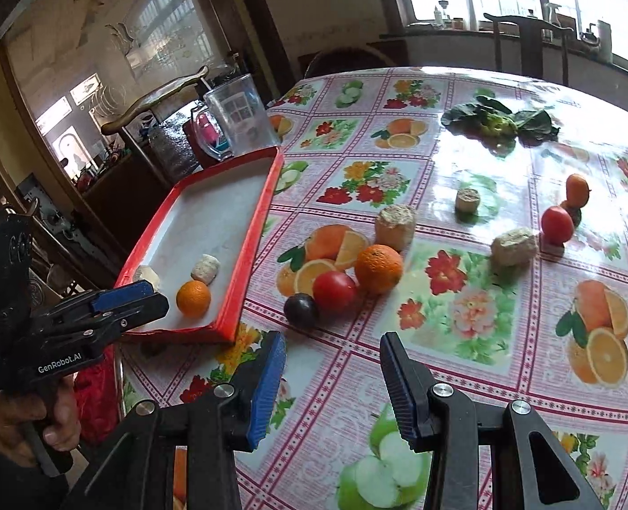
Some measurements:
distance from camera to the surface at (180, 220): 39.7 cm.
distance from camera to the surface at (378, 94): 42.9 cm.
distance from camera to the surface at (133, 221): 108.0 cm.
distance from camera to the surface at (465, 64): 105.0 cm.
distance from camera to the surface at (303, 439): 14.6 cm.
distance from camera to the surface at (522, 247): 16.1 cm.
